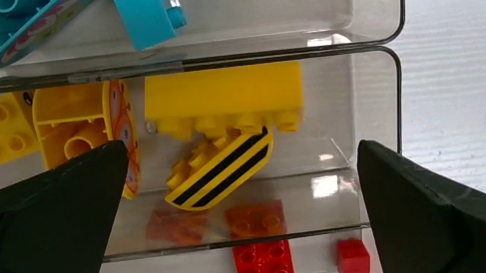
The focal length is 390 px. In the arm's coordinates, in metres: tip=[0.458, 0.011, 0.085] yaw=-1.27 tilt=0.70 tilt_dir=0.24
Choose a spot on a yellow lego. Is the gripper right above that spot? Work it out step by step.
Yellow lego: pixel (243, 98)
Going straight down, the gripper lands at: (238, 131)
Offset right in the image ≈ 0.003 m
Offset up in the image ≈ 0.016 m
Image right, in the arm's axes = (cos(yaw), sin(yaw)) = (cos(-1.27), sin(-1.27)) = (0.296, -0.955)
Image up, in the arm's axes = (-sin(yaw), cos(yaw)) = (0.955, 0.296)
Move = offset right × image right + offset up × image up = 0.003 × (0.296, -0.955) + 0.016 × (0.955, 0.296) = (0.016, 0.002) m
New position = tip + move = (0.458, 0.011) + (0.016, 0.002) = (0.474, 0.013) m
Length of the move = √(0.016² + 0.002²) = 0.016 m
Lined up (within 0.02 m)? 0.016 < 0.02, so yes
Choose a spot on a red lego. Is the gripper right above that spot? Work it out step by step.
Red lego: pixel (354, 262)
Going straight down, the gripper lands at: (238, 131)
Offset right in the image ≈ 0.066 m
Offset up in the image ≈ -0.087 m
Image right, in the arm's axes = (cos(yaw), sin(yaw)) = (cos(-1.27), sin(-1.27)) = (0.296, -0.955)
Image up, in the arm's axes = (-sin(yaw), cos(yaw)) = (0.955, 0.296)
Move = offset right × image right + offset up × image up = 0.066 × (0.296, -0.955) + (-0.087) × (0.955, 0.296) = (-0.064, -0.089) m
New position = tip + move = (0.458, 0.011) + (-0.064, -0.089) = (0.394, -0.078) m
Length of the move = √((-0.064)² + (-0.089)²) = 0.110 m
Lined up (within 0.02 m)? 0.110 ≥ 0.02, so no
